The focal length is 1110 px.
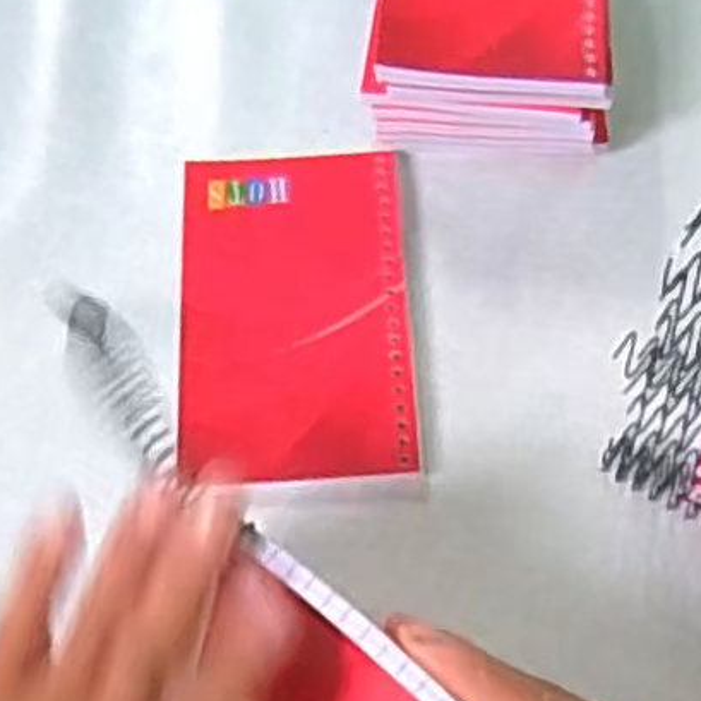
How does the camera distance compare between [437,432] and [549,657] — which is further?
[437,432]

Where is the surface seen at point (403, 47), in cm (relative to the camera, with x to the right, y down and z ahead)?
(1.8, -10.4, 38.1)

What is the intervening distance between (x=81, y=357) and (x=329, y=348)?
3.31 inches

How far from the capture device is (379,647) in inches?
10.56

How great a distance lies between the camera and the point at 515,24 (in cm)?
38.6

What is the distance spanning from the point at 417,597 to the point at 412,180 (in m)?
0.160

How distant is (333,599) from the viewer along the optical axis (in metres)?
0.277

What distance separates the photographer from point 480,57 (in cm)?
37.9

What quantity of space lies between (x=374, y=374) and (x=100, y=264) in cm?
10.7

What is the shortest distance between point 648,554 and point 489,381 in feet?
0.265

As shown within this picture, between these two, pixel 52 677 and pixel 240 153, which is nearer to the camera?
pixel 52 677

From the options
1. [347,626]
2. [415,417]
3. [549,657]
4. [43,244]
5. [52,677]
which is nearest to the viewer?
[347,626]

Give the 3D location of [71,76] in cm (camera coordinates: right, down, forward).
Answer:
(-11.0, -10.9, 44.9)

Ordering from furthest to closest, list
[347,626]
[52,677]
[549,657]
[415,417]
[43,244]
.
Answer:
[43,244] → [415,417] → [549,657] → [52,677] → [347,626]

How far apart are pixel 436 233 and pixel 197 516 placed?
0.174 m

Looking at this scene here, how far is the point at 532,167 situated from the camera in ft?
1.385

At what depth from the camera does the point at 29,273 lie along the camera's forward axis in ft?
1.331

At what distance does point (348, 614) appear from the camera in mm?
273

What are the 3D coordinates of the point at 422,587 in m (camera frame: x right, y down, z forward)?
(0.023, 0.076, 0.352)

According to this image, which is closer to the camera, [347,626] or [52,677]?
[347,626]

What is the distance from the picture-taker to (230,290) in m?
0.397

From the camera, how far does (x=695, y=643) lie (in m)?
0.339

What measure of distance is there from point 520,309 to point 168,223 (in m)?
0.132
